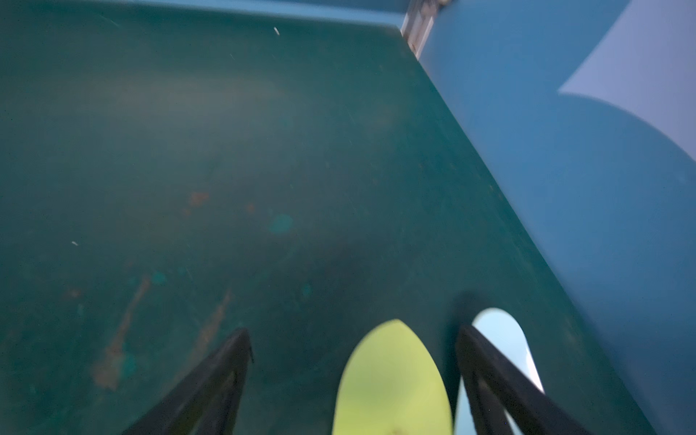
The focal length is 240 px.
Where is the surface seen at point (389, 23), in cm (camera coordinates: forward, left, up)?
(39.5, -6.2, 26.5)

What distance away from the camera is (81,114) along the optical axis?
21.3 centimetres

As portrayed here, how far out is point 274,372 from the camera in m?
0.147

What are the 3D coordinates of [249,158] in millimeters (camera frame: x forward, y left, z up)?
(223, 92, 34)

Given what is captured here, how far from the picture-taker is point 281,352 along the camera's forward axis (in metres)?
0.153

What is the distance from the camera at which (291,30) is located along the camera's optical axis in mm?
350

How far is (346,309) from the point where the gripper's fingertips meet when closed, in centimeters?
8.3

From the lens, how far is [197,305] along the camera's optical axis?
0.517 feet

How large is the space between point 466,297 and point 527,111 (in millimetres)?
194

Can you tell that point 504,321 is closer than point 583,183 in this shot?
Yes

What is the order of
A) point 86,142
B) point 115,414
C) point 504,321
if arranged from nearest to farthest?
point 115,414, point 504,321, point 86,142

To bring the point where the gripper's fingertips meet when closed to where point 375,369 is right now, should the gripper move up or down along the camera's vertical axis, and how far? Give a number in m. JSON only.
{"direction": "down", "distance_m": 0.050}

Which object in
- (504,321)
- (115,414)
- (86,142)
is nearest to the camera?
(115,414)

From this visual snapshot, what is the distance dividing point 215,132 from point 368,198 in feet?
0.510

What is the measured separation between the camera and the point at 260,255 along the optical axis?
0.181m

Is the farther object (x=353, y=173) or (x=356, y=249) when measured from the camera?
(x=353, y=173)

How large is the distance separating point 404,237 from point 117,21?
1.312 feet

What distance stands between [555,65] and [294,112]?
0.856ft

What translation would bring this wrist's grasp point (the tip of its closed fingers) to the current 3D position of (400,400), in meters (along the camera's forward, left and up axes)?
(0.050, -0.031, -0.062)

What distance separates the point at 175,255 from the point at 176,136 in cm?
10.8

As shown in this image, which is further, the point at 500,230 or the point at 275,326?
the point at 500,230

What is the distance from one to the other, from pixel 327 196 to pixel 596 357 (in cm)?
24.9

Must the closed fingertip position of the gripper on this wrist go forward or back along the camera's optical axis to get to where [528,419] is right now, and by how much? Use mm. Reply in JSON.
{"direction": "back", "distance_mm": 35}

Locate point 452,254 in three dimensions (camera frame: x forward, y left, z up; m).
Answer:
(0.214, -0.089, -0.046)

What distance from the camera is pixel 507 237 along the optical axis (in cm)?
23.7

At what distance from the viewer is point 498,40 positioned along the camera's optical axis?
283 mm

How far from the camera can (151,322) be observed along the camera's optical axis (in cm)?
14.9
